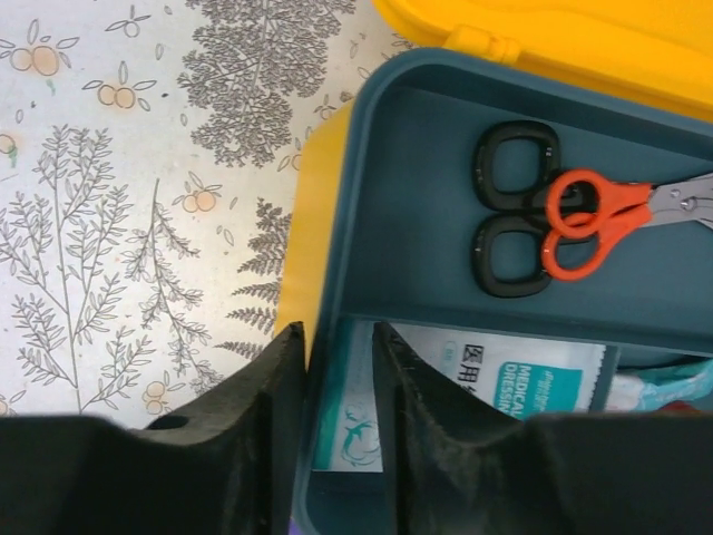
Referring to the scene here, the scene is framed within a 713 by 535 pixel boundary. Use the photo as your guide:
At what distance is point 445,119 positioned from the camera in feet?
0.527

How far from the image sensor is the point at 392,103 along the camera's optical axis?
0.155 meters

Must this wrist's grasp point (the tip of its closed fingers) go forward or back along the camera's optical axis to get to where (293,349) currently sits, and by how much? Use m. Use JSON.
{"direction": "back", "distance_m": 0.030}

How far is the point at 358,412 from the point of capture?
15.8cm

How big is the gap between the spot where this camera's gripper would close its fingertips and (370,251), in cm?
3.0

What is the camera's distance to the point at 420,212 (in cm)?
16.4

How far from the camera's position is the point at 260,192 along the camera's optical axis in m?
0.253

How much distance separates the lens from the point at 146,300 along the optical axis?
24.7 centimetres

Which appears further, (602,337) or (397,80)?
(602,337)

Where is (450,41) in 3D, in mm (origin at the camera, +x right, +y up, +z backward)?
(27, 65, -141)

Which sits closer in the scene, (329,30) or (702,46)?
(702,46)

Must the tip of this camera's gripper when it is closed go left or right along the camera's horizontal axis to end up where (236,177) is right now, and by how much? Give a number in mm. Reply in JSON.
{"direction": "left", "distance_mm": 57}

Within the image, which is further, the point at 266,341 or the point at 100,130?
the point at 266,341

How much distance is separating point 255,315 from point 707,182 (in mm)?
212

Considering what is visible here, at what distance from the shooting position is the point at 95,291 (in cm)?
24.0

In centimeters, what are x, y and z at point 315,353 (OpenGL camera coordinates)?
(-1.1, -2.4, -13.1)

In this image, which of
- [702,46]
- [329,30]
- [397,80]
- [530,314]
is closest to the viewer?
[397,80]

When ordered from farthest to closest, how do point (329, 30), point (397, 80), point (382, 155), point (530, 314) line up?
point (329, 30) > point (530, 314) > point (382, 155) > point (397, 80)

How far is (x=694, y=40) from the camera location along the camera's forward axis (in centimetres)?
20.6

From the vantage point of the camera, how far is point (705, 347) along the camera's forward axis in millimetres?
187

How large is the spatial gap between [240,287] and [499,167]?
0.496ft

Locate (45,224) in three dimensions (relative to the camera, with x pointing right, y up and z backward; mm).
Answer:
(-152, 21, -229)

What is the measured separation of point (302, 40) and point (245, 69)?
0.033 m

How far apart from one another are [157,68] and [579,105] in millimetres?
190

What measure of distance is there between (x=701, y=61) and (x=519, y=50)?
8.6 centimetres

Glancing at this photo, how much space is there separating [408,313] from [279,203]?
126mm

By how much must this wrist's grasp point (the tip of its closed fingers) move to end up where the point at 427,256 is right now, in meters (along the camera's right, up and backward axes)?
(0.030, 0.024, -0.018)
